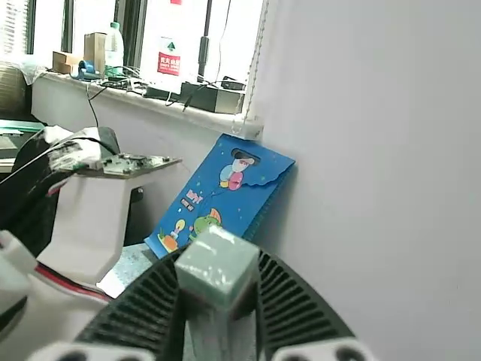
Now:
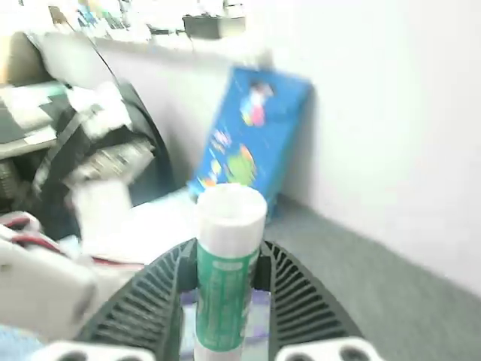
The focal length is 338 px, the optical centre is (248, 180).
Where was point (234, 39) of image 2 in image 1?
[227, 109]
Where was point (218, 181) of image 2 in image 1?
[179, 241]
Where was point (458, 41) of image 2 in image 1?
[439, 139]
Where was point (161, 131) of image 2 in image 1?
hidden
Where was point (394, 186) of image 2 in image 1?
[363, 275]
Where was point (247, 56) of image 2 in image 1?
[236, 123]
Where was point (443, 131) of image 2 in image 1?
[418, 224]
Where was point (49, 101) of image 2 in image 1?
[19, 132]
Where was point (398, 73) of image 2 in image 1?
[379, 160]
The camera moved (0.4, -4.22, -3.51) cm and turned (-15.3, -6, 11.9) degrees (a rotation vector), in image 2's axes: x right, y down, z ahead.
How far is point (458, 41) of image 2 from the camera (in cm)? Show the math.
Same point in image 1: (439, 139)
Lens distortion: small
Without the rotation = (439, 139) rotated by (15.3, 6, -11.9) degrees = (485, -15)
Disparity in y = -15 − 41 = -56 px
Pixels from centre = -15 − 180 = -195 px
Depth = (focal length × move down − pixels from centre × move ahead) / disparity = (338 × (-4.22) − (-195) × (-3.51)) / (-56) = (-1426.36 − 684.45) / (-56) = -2110.81 / (-56) = 37.7 cm
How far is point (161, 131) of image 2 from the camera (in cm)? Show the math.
Same point in image 1: hidden, so can't triangulate
Estimated depth ≈ 106.4 cm
